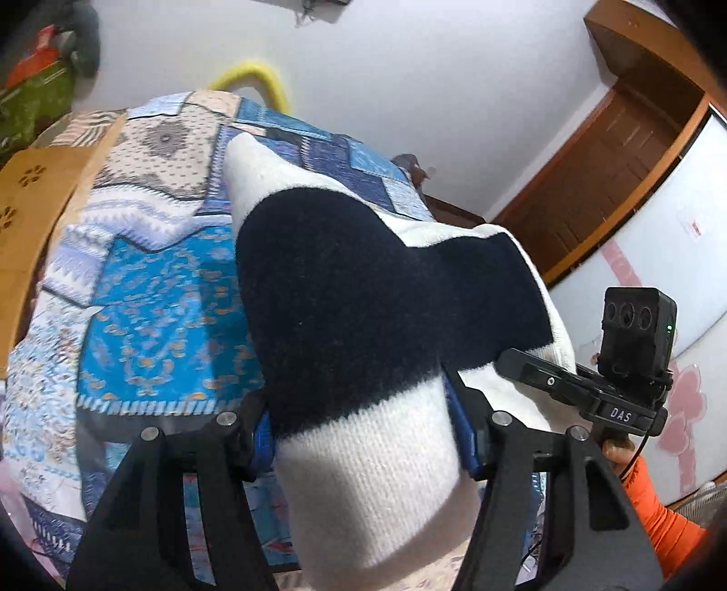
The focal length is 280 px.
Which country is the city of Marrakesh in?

Morocco

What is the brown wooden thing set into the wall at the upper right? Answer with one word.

Door

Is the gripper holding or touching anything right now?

Yes, it is holding a thick piece of black and white fabric.

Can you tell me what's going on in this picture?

A gripper holds up a bunched black and white cloth item over a bed with a blue patchwork cover, while a person in an orange sleeve reaches in from the right.

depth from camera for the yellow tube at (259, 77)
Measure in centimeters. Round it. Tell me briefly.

93 cm or so.

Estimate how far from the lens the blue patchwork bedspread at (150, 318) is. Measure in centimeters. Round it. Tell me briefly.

That's 22 cm.

